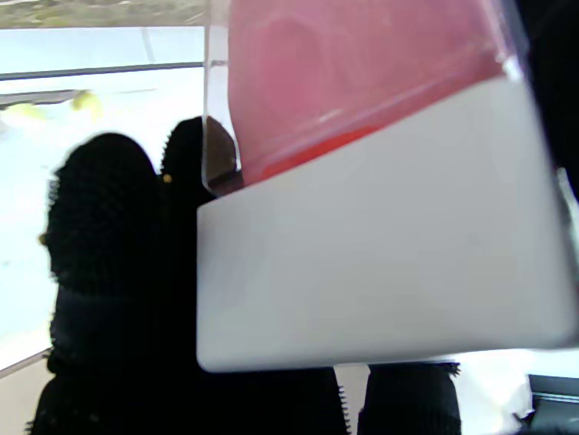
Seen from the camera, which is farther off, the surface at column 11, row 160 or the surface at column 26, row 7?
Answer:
The surface at column 11, row 160
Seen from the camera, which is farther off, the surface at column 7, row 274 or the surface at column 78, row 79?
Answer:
The surface at column 78, row 79
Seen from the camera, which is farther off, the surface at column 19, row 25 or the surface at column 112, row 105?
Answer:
The surface at column 112, row 105
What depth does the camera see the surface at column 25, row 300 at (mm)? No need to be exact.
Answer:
510 mm
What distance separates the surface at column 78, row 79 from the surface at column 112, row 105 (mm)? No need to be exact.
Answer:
50 mm
